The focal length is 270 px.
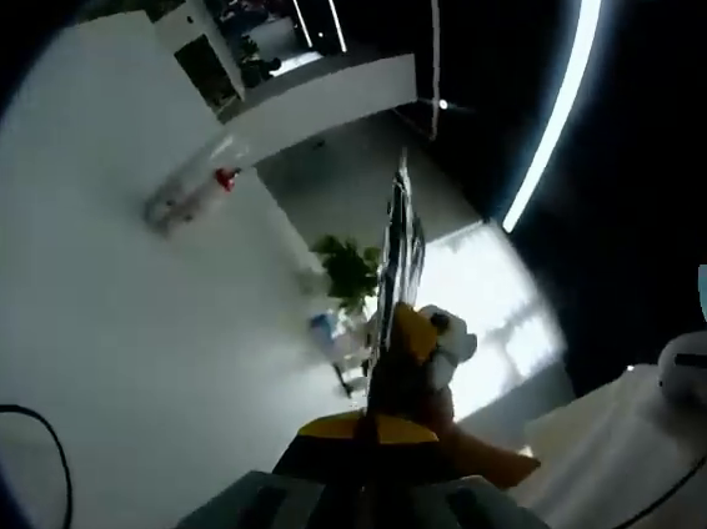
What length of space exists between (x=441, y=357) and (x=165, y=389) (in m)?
0.304

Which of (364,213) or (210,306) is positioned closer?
(210,306)

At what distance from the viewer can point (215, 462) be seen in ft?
0.711

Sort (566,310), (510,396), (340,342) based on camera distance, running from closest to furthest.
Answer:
(340,342) < (510,396) < (566,310)

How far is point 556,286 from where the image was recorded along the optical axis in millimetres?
2331

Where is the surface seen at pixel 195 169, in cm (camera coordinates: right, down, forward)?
(-22.6, -14.2, 31.3)

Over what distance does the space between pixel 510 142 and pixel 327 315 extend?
252.4 cm

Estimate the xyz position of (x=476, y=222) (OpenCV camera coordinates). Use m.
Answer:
(1.375, -0.499, 2.739)

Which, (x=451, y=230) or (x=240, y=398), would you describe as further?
(x=451, y=230)

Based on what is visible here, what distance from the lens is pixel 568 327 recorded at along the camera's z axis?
218.8 cm

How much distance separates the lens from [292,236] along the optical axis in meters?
1.413

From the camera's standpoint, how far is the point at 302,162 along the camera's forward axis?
10.749ft

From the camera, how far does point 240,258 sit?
620 mm

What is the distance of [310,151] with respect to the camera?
333.5cm

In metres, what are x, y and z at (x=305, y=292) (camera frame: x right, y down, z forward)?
(-0.207, 0.119, 1.123)

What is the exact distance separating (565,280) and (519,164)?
52.54 inches

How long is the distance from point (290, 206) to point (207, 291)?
2.801 m

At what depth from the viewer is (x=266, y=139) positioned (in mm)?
2509

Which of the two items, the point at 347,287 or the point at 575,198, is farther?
the point at 575,198

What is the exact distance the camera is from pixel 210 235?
0.509m

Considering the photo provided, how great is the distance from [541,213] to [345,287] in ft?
7.538

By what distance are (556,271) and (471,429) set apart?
191.3 cm

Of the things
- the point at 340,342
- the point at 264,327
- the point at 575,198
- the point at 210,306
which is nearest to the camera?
the point at 210,306
